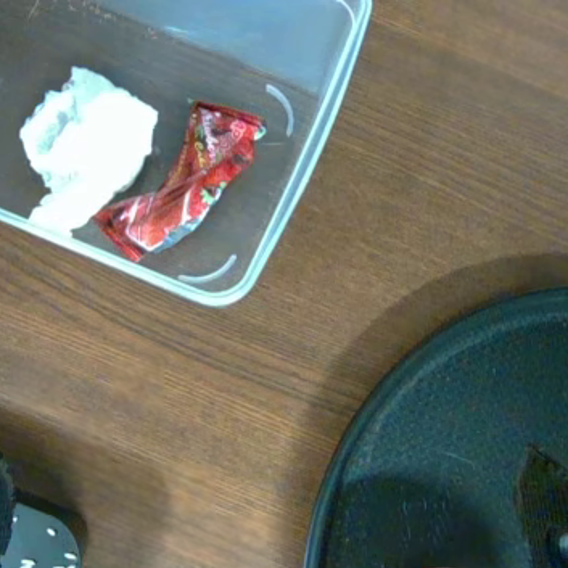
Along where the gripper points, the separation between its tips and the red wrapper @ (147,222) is 8.4 inches.
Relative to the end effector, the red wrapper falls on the left.
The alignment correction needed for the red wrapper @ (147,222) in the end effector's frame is 2.7 inches left and 0.9 inches down.
